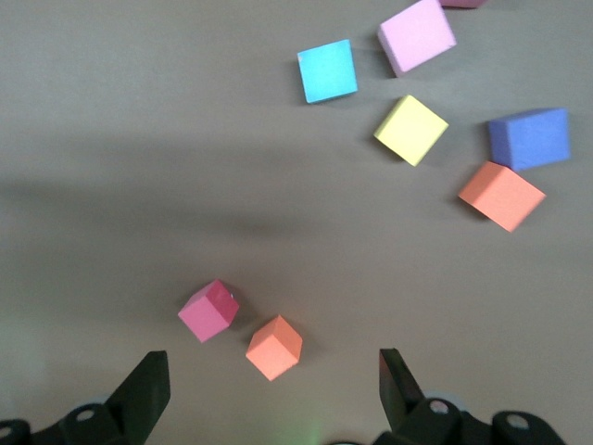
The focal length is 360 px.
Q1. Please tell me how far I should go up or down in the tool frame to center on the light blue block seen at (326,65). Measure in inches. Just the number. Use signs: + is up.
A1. 8.5

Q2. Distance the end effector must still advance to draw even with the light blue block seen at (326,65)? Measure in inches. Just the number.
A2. 11.2

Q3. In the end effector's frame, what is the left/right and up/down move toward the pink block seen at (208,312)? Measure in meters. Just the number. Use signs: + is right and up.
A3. -0.120, -0.116

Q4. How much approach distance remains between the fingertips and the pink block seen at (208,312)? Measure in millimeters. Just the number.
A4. 364

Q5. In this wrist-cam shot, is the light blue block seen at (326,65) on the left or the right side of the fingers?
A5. right

